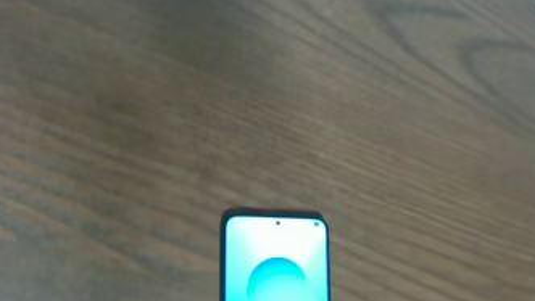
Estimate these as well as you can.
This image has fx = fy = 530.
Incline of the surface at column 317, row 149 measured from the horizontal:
0°
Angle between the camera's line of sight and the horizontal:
64°
